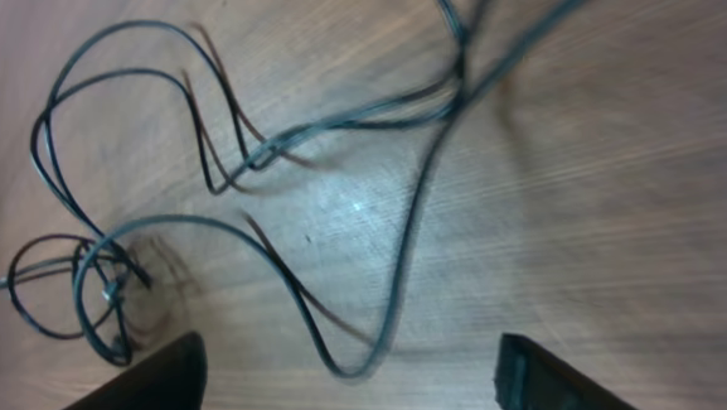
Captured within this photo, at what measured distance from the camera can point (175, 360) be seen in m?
0.078

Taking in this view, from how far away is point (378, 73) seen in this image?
0.175m

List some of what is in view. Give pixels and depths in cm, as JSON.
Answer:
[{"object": "table", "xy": [362, 205], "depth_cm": 18.2}]

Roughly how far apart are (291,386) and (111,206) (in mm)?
238

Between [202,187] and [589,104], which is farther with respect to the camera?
[202,187]

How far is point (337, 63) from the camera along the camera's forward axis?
0.188 metres

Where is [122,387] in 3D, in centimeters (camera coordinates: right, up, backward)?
(-3.9, -3.0, -6.5)

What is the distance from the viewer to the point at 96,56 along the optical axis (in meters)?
0.353

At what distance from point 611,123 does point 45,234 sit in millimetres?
549

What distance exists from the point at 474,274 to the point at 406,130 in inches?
2.47

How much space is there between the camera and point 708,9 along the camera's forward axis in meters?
0.110

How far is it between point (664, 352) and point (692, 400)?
0.014 meters

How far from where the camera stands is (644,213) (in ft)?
0.395

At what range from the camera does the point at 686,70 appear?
11.3cm

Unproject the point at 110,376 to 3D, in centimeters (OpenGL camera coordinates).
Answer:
(-22.5, -15.3, -35.7)

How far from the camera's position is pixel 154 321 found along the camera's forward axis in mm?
303

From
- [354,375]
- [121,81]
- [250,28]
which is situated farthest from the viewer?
[121,81]

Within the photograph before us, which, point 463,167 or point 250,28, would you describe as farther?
point 250,28
